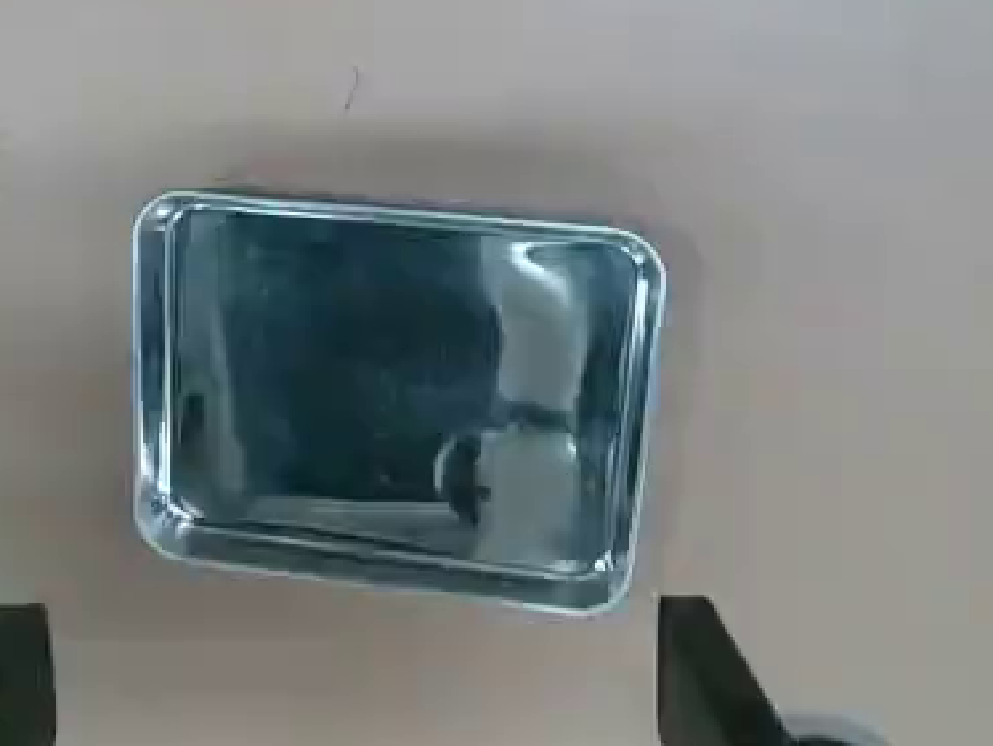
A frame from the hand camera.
(1) the depth at the shallow square shiny steel tray at (394,394)? Roughly is fine.
Solution: 536 millimetres.
